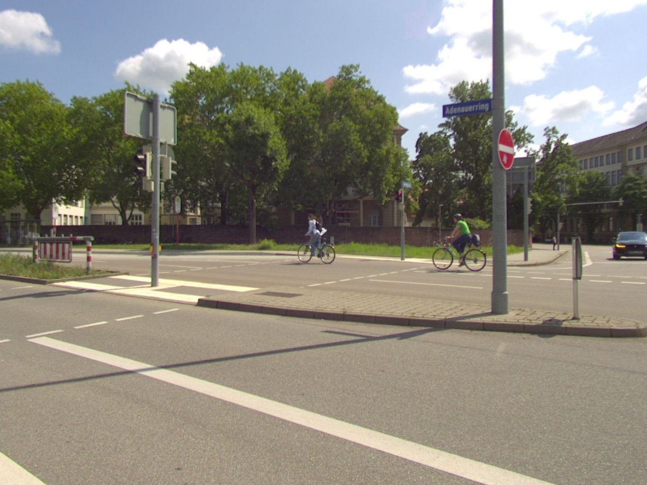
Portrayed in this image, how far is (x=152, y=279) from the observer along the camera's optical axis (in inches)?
557

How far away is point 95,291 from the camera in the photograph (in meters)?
11.2

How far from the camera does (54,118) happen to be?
5243 centimetres

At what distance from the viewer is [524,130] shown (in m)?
65.6

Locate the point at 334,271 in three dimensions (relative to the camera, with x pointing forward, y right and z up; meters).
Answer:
(16.60, 0.37, -0.93)

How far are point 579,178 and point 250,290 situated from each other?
61701mm

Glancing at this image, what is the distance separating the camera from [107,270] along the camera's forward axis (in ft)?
56.2

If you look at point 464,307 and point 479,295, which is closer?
point 464,307

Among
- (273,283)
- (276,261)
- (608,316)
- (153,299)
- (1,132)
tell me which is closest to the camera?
(608,316)

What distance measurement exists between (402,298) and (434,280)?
15.8 ft

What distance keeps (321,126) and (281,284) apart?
46669 mm

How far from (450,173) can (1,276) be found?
64.1m

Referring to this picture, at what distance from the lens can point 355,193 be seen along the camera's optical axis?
56.9 m

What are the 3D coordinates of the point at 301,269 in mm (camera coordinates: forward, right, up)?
(17269, -796, -918)

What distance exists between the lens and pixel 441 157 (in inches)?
2910

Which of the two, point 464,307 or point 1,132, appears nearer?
point 464,307

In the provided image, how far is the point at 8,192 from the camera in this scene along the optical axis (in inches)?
1846

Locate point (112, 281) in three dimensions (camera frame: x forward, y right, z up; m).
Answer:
(13.42, -5.86, -1.04)

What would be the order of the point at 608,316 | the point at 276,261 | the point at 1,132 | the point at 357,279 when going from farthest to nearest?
the point at 1,132, the point at 276,261, the point at 357,279, the point at 608,316

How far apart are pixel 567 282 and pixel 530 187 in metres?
13.6

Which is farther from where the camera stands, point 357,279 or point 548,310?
point 357,279

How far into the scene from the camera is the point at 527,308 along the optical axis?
26.3ft

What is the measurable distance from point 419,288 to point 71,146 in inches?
1935
